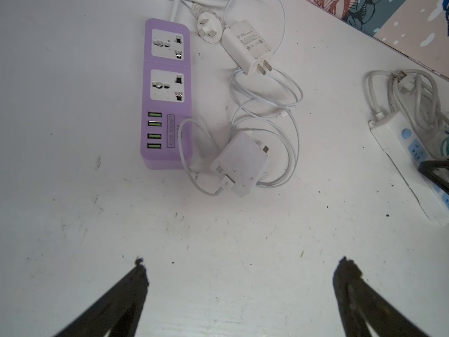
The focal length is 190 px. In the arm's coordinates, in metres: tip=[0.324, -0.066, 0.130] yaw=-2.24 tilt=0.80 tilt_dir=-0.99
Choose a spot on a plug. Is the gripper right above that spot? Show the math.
Plug: pixel (239, 165)
Spot straight below the gripper: (202, 247)
Error right in the picture: about 0.030 m
Error up in the picture: about 0.077 m
Picture right, in the arm's axes = (cos(yaw), sin(yaw)) = (cos(-2.24), sin(-2.24)) = (-0.620, -0.784)
Picture up, in the arm's axes = (-sin(yaw), cos(yaw)) = (0.784, -0.620)
Move = error right * picture right + error up * picture up = 0.030 * (-0.620, -0.784) + 0.077 * (0.784, -0.620) = (0.042, -0.071) m
Goal = tip + move = (0.324, -0.066) + (0.042, -0.071) = (0.366, -0.137) m
Length of the move = sqrt(0.042^2 + (-0.071)^2) = 0.082 m
Lined up (within 0.02 m)? 0.082 >= 0.02, so no
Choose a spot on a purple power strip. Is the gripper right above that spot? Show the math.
Purple power strip: pixel (166, 109)
Spot straight below the gripper: (202, 247)
Error right in the picture: about -0.048 m
Error up in the picture: about 0.128 m
Picture right, in the arm's axes = (cos(yaw), sin(yaw)) = (cos(-2.24), sin(-2.24)) = (-0.620, -0.784)
Picture up, in the arm's axes = (-sin(yaw), cos(yaw)) = (0.784, -0.620)
Move = error right * picture right + error up * picture up = -0.048 * (-0.620, -0.784) + 0.128 * (0.784, -0.620) = (0.130, -0.042) m
Goal = tip + move = (0.324, -0.066) + (0.130, -0.042) = (0.454, -0.108) m
Length of the move = sqrt(0.130^2 + (-0.042)^2) = 0.137 m
Lined up (within 0.02 m)? 0.137 >= 0.02, so no
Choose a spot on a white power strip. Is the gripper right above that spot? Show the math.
White power strip: pixel (392, 131)
Spot straight below the gripper: (202, 247)
Error right in the picture: about 0.292 m
Error up in the picture: about 0.153 m
Picture right, in the arm's axes = (cos(yaw), sin(yaw)) = (cos(-2.24), sin(-2.24)) = (-0.620, -0.784)
Picture up, in the arm's axes = (-sin(yaw), cos(yaw)) = (0.784, -0.620)
Move = error right * picture right + error up * picture up = 0.292 * (-0.620, -0.784) + 0.153 * (0.784, -0.620) = (-0.061, -0.324) m
Goal = tip + move = (0.324, -0.066) + (-0.061, -0.324) = (0.263, -0.390) m
Length of the move = sqrt((-0.061)^2 + (-0.324)^2) = 0.330 m
Lined up (within 0.02 m)? 0.330 >= 0.02, so no
